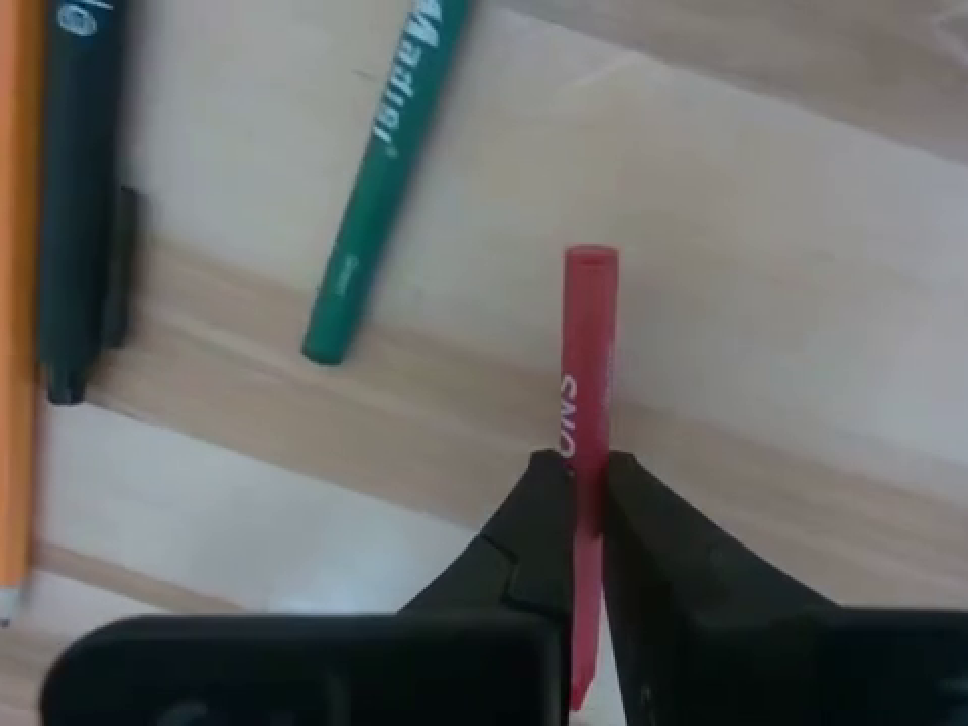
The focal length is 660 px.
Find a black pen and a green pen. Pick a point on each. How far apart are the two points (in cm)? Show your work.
Black pen: pixel (81, 182), depth ~ 10.9 cm
Green pen: pixel (388, 172), depth ~ 10.6 cm
Offset in the image plane ~ 5.2 cm
Depth offset = 10.9 - 10.6 = 0.3 cm
Straight-line distance = sqrt(offset in the image plane**2 + depth offset**2) = sqrt(5.2**2 + 0.3**2) = 5.2 cm
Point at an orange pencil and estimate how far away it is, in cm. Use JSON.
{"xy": [11, 283], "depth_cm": 11.8}
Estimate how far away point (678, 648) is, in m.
0.061
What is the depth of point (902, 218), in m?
0.107
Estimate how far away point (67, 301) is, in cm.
11.6
